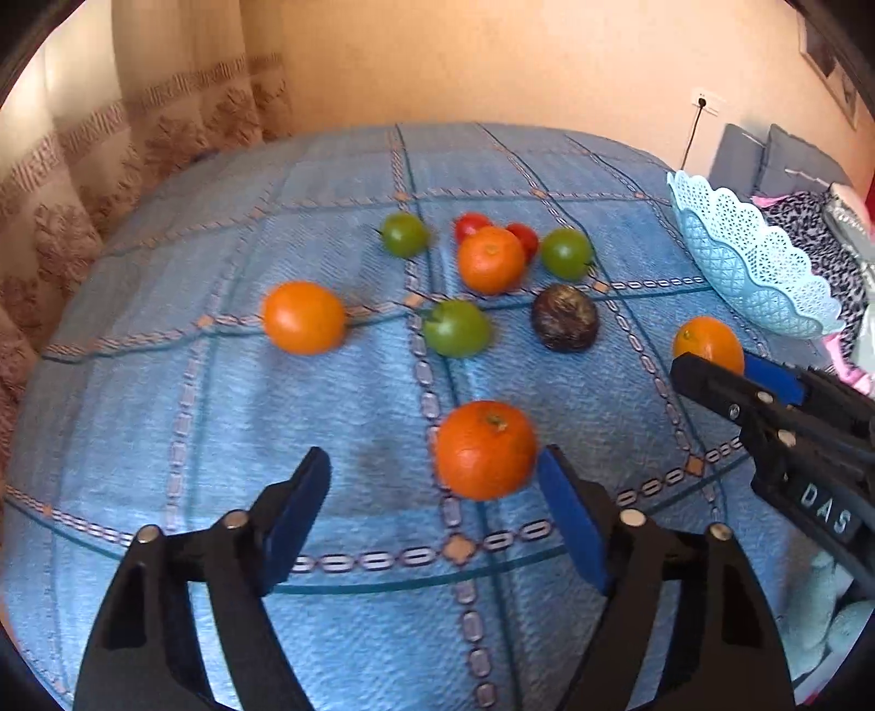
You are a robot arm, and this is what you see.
Suppose a depth sensor's output is colored so far things are bright and near things are dark. Which of the dark wrinkled fruit at 563,312 or the orange at 487,443 shows up darker?
The orange.

Sweeping a ruler's edge bottom-to-top across the picture, which object does it meet first, the orange at 487,443 or the dark wrinkled fruit at 563,312?
The orange.

Plotting raw top-origin pixel (x, y) centers on a standard y-up chart, which point sits nearer the chart's bottom, the orange at 487,443 or the green tomato at 457,329?
The green tomato.

